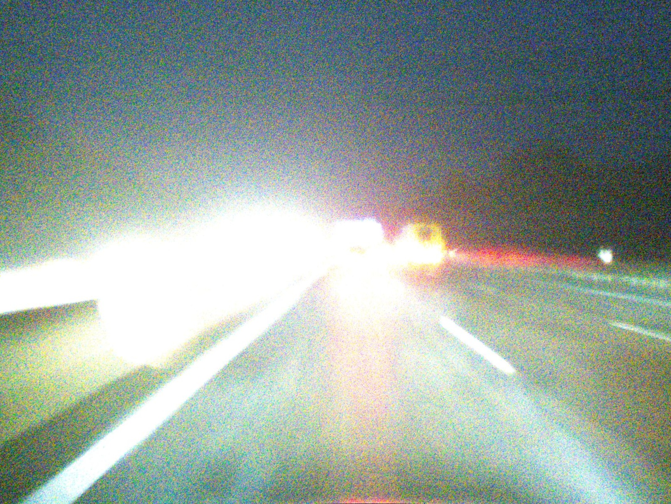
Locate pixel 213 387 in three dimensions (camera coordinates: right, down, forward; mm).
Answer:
(-1385, 1461, 7778)

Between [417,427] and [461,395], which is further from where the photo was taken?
[461,395]

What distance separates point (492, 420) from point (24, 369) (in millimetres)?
4230

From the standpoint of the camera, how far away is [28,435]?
5712 millimetres

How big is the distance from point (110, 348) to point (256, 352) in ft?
7.67

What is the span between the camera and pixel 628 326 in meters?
14.1

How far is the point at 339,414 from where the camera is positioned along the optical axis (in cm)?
654

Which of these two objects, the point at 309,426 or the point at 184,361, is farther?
the point at 184,361

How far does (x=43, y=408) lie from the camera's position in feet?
19.9

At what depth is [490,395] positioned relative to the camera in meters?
7.17

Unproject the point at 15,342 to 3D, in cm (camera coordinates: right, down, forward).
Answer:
(-280, 76, 606)

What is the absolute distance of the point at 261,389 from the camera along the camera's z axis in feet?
24.9

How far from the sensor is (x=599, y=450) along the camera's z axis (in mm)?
5266

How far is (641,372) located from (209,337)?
703 cm

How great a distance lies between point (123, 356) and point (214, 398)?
6.17ft

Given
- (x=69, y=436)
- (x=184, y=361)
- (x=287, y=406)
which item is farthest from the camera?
(x=184, y=361)

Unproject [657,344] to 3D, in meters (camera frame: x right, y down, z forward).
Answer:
(5.38, 1.46, 11.08)

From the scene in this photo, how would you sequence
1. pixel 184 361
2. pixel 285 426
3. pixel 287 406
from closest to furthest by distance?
pixel 285 426
pixel 287 406
pixel 184 361

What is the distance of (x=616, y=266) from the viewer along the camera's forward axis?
109ft

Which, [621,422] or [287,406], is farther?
[287,406]

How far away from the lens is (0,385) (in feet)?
18.6

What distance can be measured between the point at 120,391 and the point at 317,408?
234 centimetres

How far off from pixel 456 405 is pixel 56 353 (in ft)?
13.0
